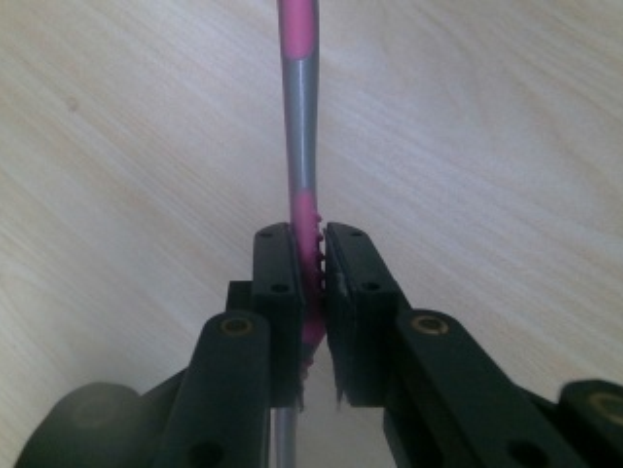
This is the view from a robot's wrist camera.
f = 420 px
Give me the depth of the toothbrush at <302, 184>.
I'd estimate 9.1 centimeters.
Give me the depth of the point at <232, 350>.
I'd estimate 6.5 centimeters.
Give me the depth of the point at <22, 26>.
I'd estimate 17.4 centimeters.
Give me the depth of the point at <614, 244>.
I'd estimate 16.3 centimeters.
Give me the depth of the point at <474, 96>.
I'd estimate 16.4 centimeters.
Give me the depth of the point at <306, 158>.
I'd estimate 8.9 centimeters.
